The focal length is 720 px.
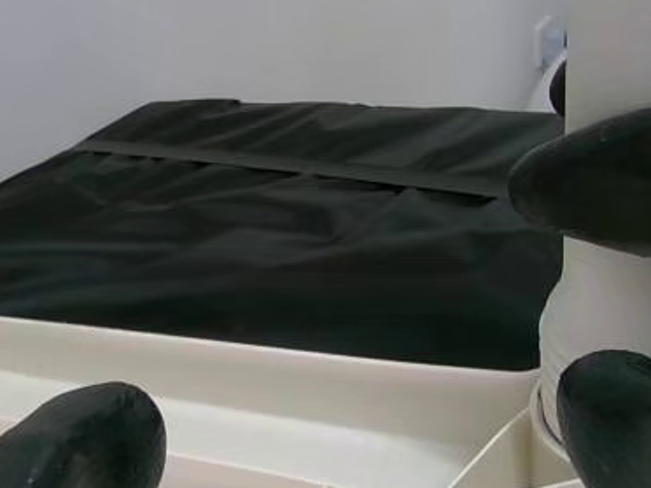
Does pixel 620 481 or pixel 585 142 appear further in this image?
pixel 585 142

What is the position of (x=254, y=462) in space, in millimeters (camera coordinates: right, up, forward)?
(-24, -76, 239)

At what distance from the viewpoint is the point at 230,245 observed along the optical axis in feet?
1.341

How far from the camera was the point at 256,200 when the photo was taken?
456mm

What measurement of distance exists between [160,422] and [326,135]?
1.439 ft

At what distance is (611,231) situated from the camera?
129 mm

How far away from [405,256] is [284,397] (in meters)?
0.133

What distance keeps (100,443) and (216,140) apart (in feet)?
1.682

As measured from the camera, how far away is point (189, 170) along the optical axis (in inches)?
20.98

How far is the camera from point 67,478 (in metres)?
0.071

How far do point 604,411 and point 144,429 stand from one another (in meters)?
0.059

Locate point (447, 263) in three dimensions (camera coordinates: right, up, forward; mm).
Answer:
(59, -10, 349)

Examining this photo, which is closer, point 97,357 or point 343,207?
point 97,357

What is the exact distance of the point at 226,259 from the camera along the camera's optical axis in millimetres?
395

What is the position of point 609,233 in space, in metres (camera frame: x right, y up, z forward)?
(0.051, 0.002, 0.130)

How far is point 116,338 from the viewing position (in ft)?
0.899

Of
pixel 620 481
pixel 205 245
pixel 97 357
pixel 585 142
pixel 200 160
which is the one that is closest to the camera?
pixel 620 481

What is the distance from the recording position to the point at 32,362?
0.968 ft

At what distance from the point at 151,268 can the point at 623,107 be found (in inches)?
11.95

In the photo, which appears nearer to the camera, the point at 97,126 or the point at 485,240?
the point at 485,240

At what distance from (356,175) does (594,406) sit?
0.372m

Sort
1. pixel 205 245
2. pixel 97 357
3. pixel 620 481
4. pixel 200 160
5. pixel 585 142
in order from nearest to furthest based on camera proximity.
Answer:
1. pixel 620 481
2. pixel 585 142
3. pixel 97 357
4. pixel 205 245
5. pixel 200 160

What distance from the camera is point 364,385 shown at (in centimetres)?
23.6
